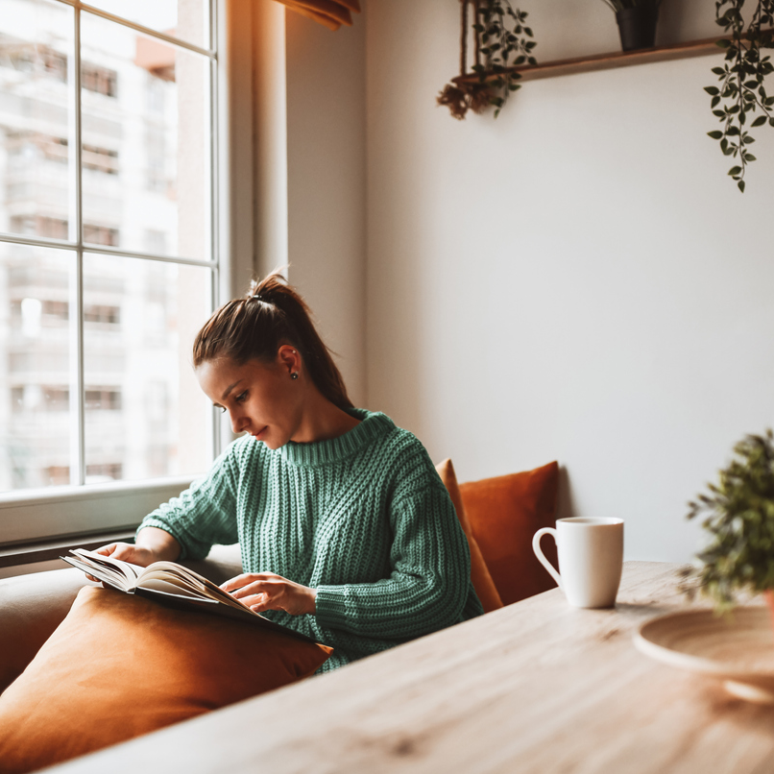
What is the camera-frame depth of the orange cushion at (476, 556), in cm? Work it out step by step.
Edge pixels: (440, 462), (493, 610)
True size parallel to the image plane ~ 34.5 cm
Size in pixels = sqrt((493 - 440)**2 + (610 - 462)**2) = 157 px
Focal length ~ 940 px
Depth = focal length * true size / size in pixels = 940 * 34.5 / 157 = 206.6 cm
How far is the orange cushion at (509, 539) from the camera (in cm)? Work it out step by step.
Edge pixels: (508, 474), (508, 604)
True size parallel to the image plane ~ 31.7 cm
Size in pixels = 604 - 474 = 130 px
Depth = focal length * true size / size in pixels = 940 * 31.7 / 130 = 229.2 cm
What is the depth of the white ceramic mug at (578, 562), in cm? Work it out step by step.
Edge pixels: (532, 547), (623, 547)
True size parallel to the image plane ~ 10.7 cm
Size in pixels = 623 - 532 = 91 px
Depth = focal length * true size / size in pixels = 940 * 10.7 / 91 = 110.5 cm
